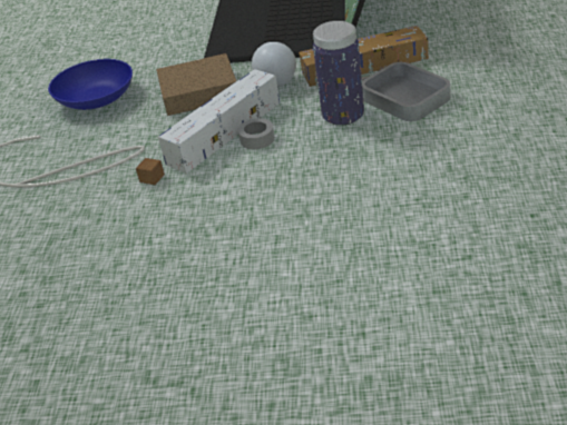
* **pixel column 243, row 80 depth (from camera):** 1167 mm
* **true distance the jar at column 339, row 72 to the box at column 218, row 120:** 175 mm
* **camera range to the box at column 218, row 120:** 1105 mm
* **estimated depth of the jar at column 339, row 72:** 1071 mm
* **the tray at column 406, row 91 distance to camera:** 1171 mm
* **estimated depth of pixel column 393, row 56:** 1223 mm
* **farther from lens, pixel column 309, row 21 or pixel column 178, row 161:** pixel column 309, row 21
